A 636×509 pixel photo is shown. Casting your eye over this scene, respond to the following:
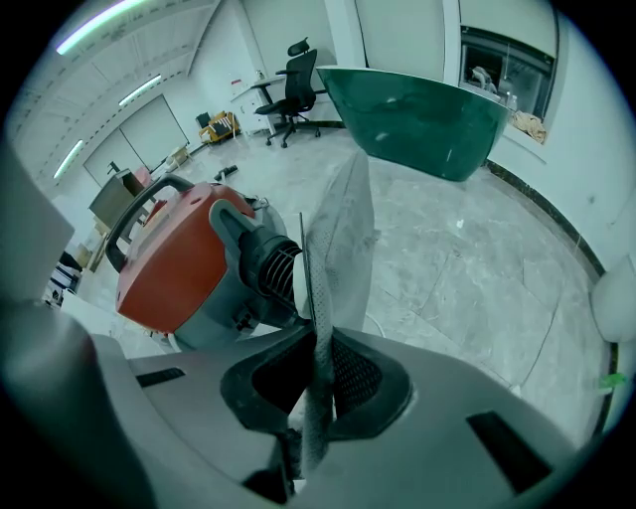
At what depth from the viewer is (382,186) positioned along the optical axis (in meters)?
0.741

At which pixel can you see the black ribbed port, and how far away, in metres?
(266, 267), 0.114 metres

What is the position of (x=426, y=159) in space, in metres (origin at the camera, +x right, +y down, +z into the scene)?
(0.628, -0.554, 0.674)

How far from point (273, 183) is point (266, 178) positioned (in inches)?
5.09

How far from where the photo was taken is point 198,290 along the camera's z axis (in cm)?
11.4

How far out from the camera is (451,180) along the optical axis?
67.9 cm

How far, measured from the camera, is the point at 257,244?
0.121 meters

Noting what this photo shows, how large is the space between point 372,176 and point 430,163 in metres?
0.367

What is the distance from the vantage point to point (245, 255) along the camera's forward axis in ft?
0.395

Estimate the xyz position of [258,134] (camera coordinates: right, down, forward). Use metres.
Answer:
(-1.049, -2.127, 2.138)

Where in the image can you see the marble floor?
(467, 259)

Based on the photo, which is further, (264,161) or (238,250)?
(264,161)

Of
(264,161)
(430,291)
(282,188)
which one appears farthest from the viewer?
(264,161)

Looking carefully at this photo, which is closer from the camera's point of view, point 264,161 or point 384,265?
point 384,265

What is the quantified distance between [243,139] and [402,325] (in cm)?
338.8

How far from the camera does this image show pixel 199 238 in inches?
4.30

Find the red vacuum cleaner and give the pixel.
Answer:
[170, 263]

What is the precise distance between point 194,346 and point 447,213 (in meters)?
0.920

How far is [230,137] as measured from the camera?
2.740 m

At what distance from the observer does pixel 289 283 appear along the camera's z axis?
0.356 ft
